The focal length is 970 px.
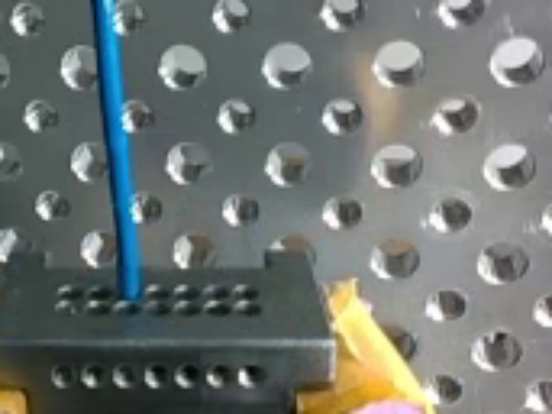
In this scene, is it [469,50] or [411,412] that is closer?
[411,412]

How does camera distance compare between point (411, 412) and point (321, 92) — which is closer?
point (411, 412)

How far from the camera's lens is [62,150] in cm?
19.6

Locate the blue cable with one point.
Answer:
(98, 11)

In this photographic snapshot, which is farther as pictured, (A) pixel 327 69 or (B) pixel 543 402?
(B) pixel 543 402

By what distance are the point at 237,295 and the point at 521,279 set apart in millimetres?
97

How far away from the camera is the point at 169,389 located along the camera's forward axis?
0.361 feet

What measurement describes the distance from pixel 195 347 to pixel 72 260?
104mm

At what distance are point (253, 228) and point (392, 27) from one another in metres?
0.049

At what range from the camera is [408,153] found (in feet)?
0.625

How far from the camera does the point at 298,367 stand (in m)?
0.111

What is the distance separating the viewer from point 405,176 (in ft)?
0.631

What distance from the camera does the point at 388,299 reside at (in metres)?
0.203

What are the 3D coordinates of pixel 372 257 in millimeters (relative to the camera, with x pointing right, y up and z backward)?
(19, -10, -201)

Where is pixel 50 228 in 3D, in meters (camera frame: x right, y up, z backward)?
(-0.048, -0.005, -0.204)

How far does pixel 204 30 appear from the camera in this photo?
18.2cm

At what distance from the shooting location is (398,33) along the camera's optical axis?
0.590ft

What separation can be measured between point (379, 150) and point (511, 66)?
0.091ft
